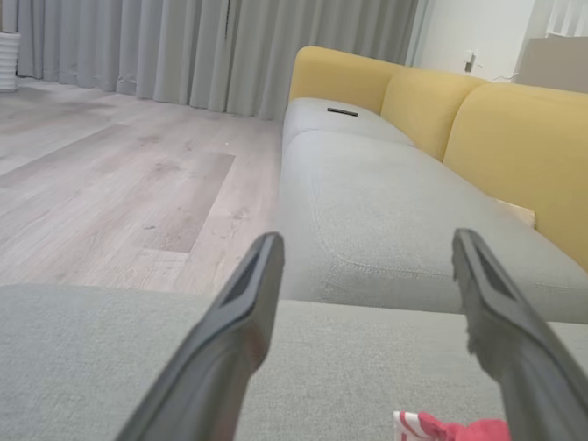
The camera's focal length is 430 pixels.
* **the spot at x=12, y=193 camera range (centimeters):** 154.4
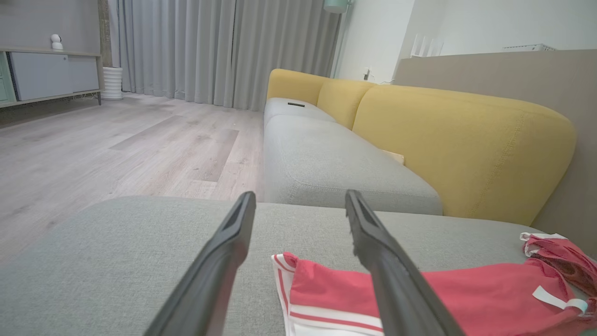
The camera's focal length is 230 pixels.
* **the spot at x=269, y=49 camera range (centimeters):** 335.7
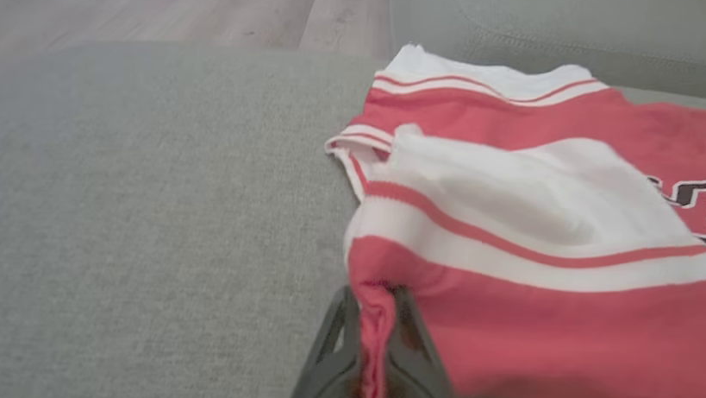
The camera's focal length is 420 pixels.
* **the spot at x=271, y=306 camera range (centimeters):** 14.8
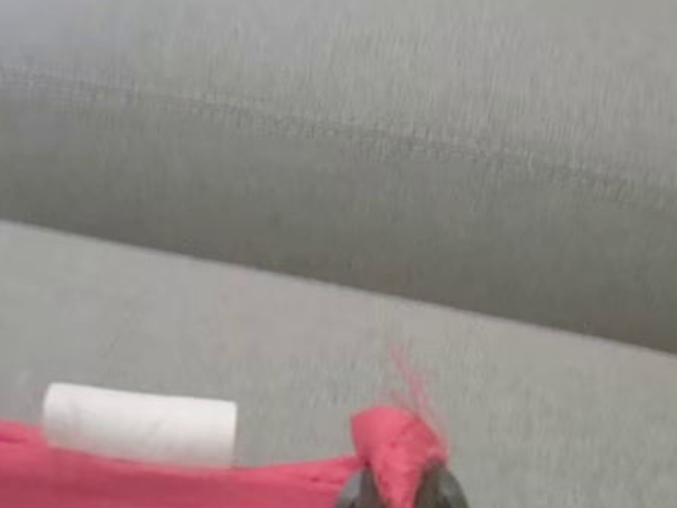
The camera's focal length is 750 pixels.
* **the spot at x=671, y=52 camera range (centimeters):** 44.8
